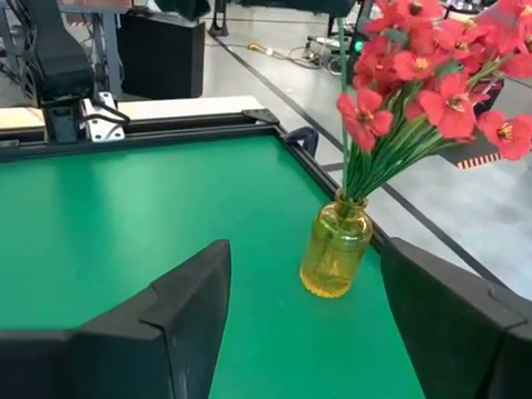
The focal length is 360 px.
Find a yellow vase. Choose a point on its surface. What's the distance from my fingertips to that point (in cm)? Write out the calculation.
Where the fingertips would meet: pixel (302, 257), depth ≈ 10.9 cm
Yellow vase: pixel (335, 256), depth ≈ 39.2 cm
Forward = object depth - fingertip depth = 39.2 - 10.9 = 28.3 cm
Right of the fingertips ≈ 6.4 cm
Down from the fingertips ≈ 4.7 cm
Distance = √(forward² + right² + down²) = √(28.3² + 6.4² + 4.7²) = 29.4 cm
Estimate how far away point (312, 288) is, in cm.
42.5
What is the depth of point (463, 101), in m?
0.234
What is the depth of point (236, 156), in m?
0.639
